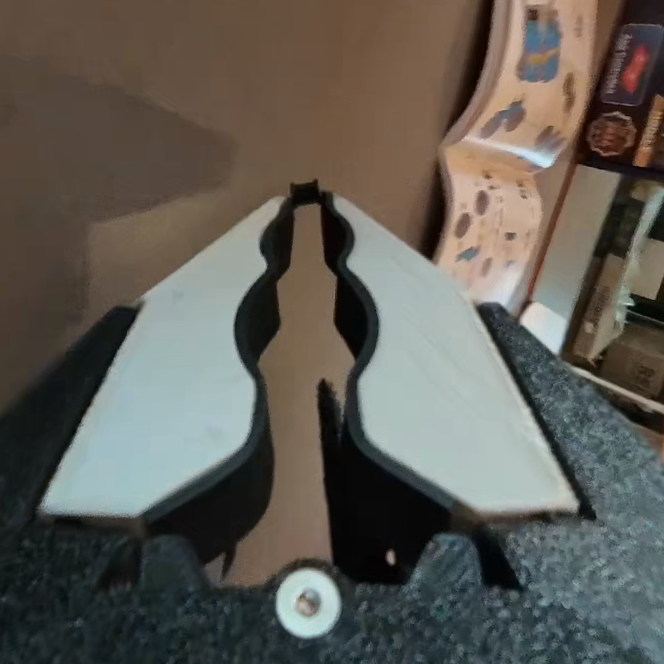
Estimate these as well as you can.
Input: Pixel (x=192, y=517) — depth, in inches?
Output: That's 2.8 in.
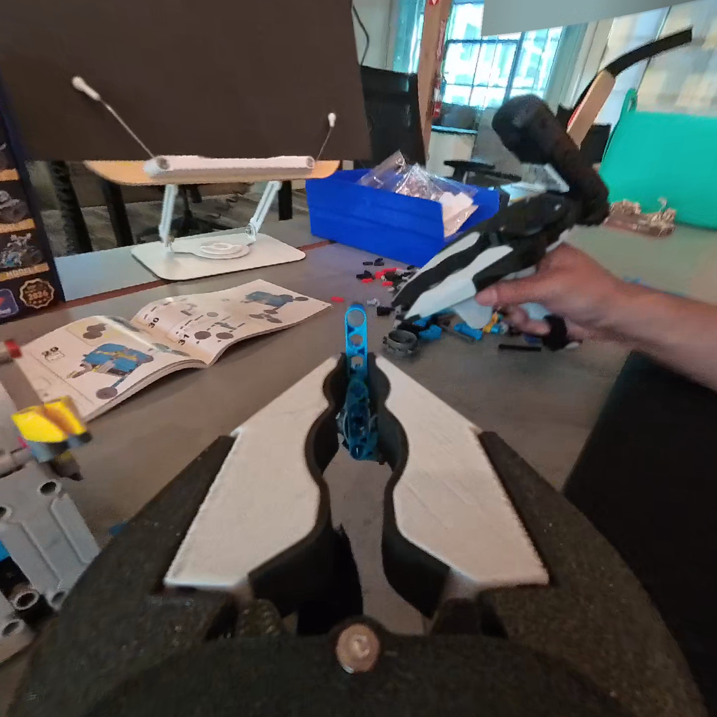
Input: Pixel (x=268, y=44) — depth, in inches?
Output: That's 20.7 in.
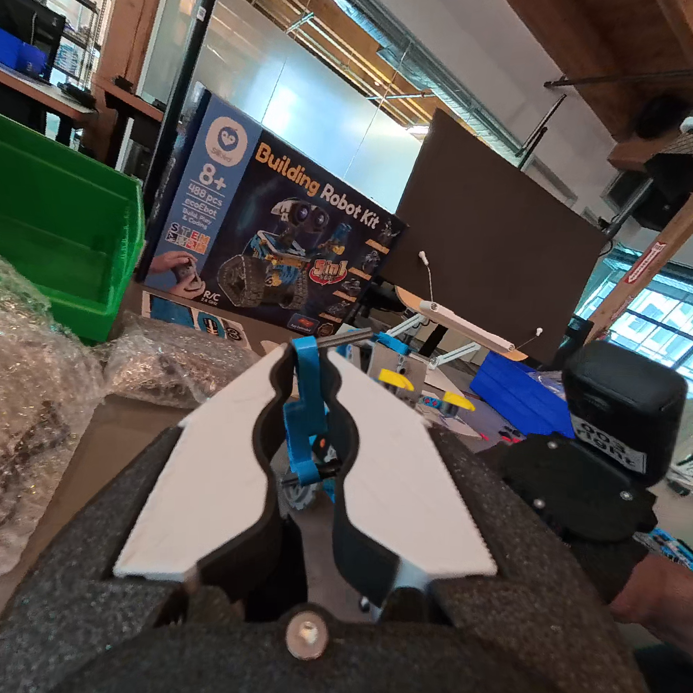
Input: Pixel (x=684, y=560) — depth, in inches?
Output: That's 23.7 in.
